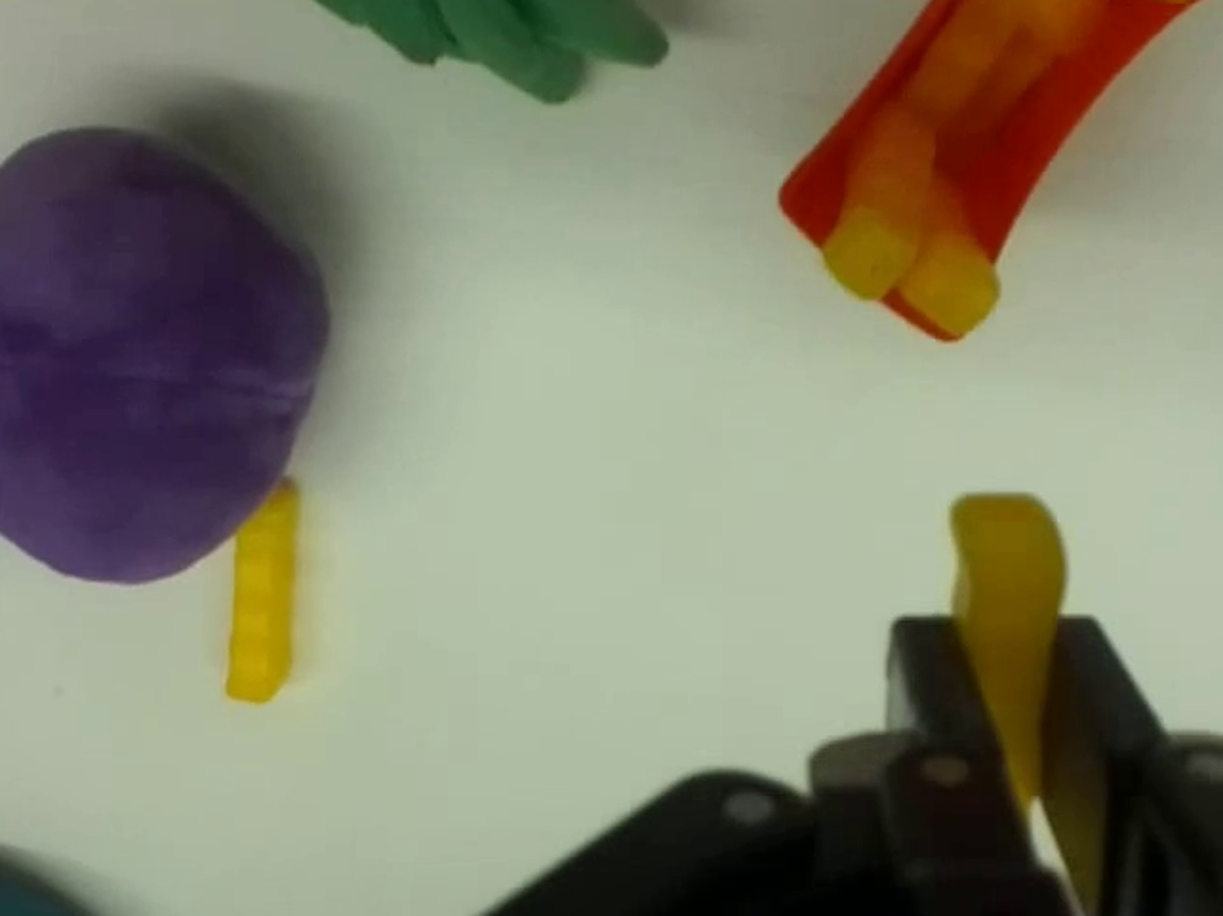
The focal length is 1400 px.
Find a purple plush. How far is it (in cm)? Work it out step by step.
Position in the image: (141, 320)
Endpoints: (138, 136), (138, 581)
Size in the image = 581 - 136 = 445 px
Real size: about 8.1 cm
Distance = focal length * real size / size in the image = 1400 * 8.1 / 445 = 25.5 cm
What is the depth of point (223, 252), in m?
0.251
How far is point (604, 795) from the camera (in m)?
0.334
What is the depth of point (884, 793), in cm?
12.5
